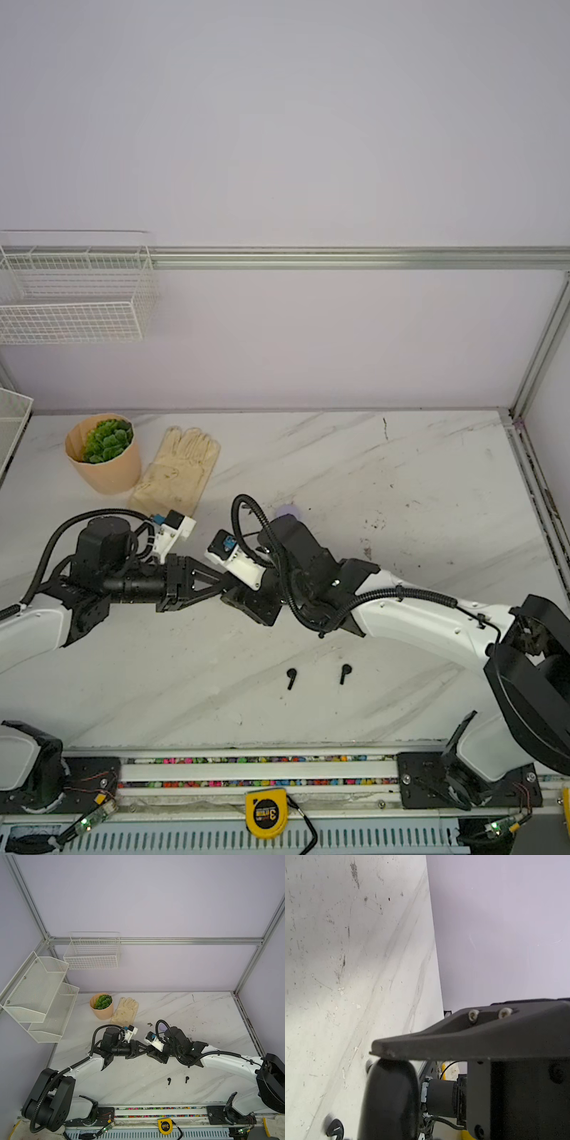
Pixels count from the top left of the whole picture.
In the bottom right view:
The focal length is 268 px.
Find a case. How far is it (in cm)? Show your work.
Pixel: (388, 1119)
Edges: (358, 1130), (416, 1138)
Size in the image = sqrt((416 - 358)^2 + (1138 - 1130)^2) = 59 px
True size ≈ 2.0 cm
Depth = focal length * true size / size in the image = 268 * 2.0 / 59 = 9.1 cm
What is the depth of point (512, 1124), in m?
0.139
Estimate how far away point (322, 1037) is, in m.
0.258
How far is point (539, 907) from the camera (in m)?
0.615
